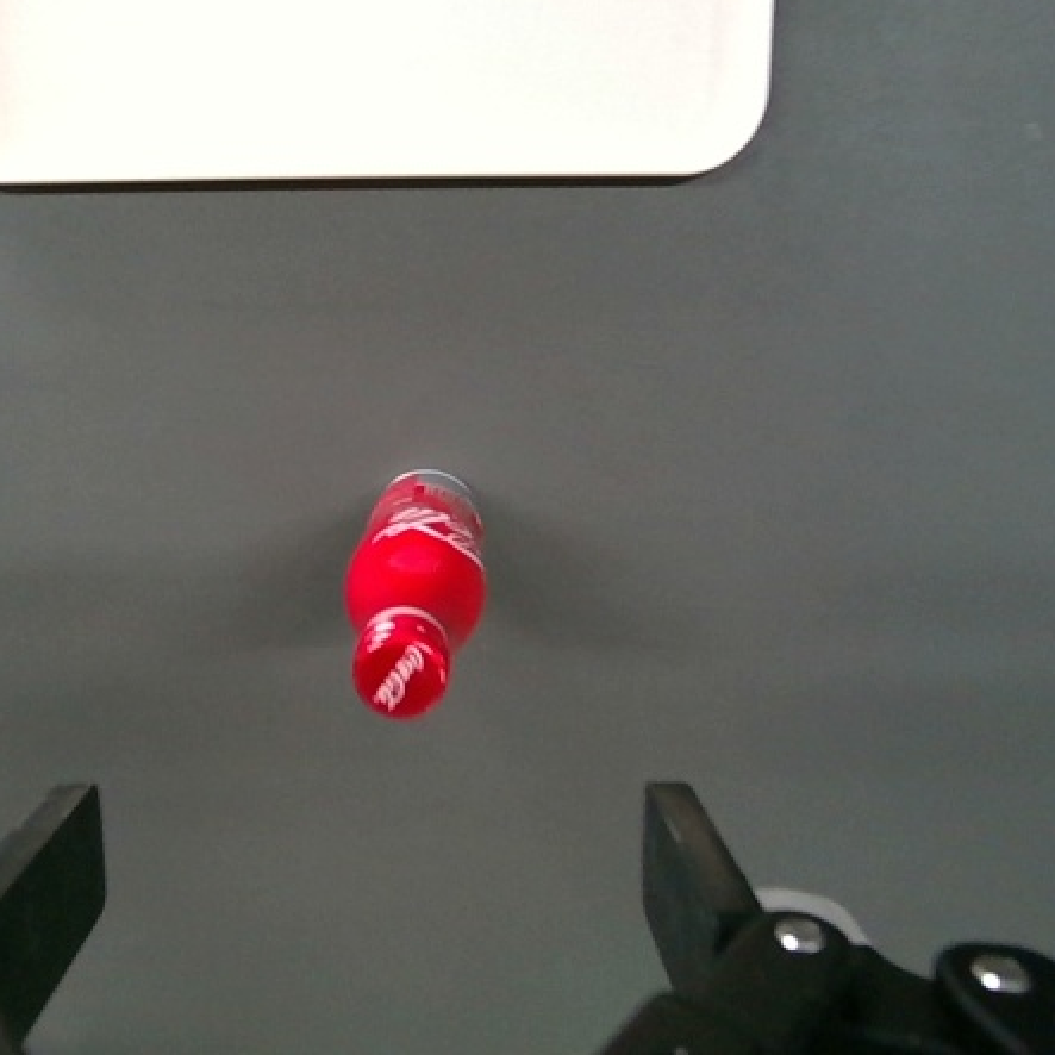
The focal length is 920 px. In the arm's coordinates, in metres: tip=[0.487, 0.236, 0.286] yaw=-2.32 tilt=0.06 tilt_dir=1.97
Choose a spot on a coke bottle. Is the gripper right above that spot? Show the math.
Coke bottle: pixel (415, 594)
Where the gripper would land: (407, 544)
Offset right in the image ~ 0.003 m
Offset up in the image ~ -0.011 m
Image right, in the arm's axes = (cos(yaw), sin(yaw)) = (cos(-2.32), sin(-2.32)) = (-0.681, -0.732)
Image up, in the arm's axes = (-sin(yaw), cos(yaw)) = (0.732, -0.681)
Move = offset right * image right + offset up * image up = 0.003 * (-0.681, -0.732) + (-0.011) * (0.732, -0.681) = (-0.010, 0.005) m
Target = tip + move = (0.487, 0.236) + (-0.010, 0.005) = (0.477, 0.241) m
Length of the move = sqrt((-0.010)**2 + 0.005**2) = 0.011 m
Lined up (within 0.02 m)? 0.011 < 0.02, so yes
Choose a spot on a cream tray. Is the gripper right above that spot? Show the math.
Cream tray: pixel (332, 44)
Where the gripper would land: (407, 544)
Offset right in the image ~ -0.034 m
Offset up in the image ~ 0.201 m
Image right, in the arm's axes = (cos(yaw), sin(yaw)) = (cos(-2.32), sin(-2.32)) = (-0.681, -0.732)
Image up, in the arm's axes = (-sin(yaw), cos(yaw)) = (0.732, -0.681)
Move = offset right * image right + offset up * image up = -0.034 * (-0.681, -0.732) + 0.201 * (0.732, -0.681) = (0.170, -0.112) m
Target = tip + move = (0.487, 0.236) + (0.170, -0.112) = (0.657, 0.124) m
Length of the move = sqrt(0.170**2 + (-0.112)**2) = 0.204 m
Lined up (within 0.02 m)? 0.204 >= 0.02, so no
